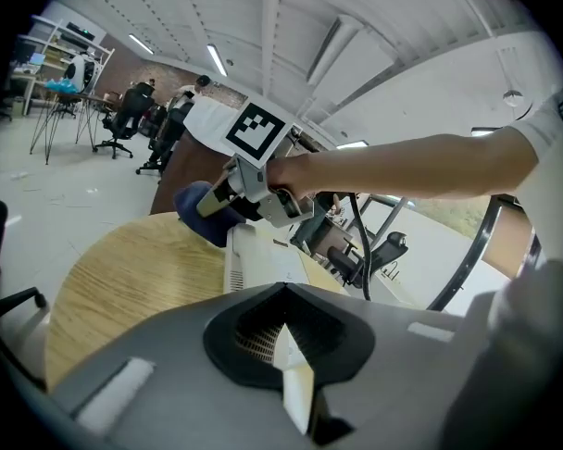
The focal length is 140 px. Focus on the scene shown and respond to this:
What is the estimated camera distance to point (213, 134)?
57.8cm

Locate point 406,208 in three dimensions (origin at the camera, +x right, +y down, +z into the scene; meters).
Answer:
(2.485, -0.291, 2.228)

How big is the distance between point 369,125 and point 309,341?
11.638ft

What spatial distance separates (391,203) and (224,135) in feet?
11.34

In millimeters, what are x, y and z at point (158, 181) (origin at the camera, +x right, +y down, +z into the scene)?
(-1655, -570, 1469)

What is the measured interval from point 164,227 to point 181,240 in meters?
0.04

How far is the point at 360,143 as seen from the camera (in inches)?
97.56

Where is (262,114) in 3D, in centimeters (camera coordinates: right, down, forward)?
(-2.1, -11.9, 12.4)

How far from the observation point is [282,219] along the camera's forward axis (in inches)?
7.73

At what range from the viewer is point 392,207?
8.338 feet

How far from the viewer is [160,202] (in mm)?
746

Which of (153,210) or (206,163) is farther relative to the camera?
(153,210)

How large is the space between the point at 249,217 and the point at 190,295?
0.466 ft

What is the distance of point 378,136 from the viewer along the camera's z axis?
2376 mm

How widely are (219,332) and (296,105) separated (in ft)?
14.13

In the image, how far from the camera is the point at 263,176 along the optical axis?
148 mm

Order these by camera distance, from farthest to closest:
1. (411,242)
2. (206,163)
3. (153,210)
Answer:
(411,242)
(153,210)
(206,163)

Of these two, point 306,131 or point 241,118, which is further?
point 306,131

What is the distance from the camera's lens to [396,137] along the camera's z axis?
6.584 ft

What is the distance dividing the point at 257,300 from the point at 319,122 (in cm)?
431.9

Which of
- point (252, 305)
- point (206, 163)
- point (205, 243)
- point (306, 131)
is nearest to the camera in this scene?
point (252, 305)

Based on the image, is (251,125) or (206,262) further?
(206,262)

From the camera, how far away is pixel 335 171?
0.15 metres
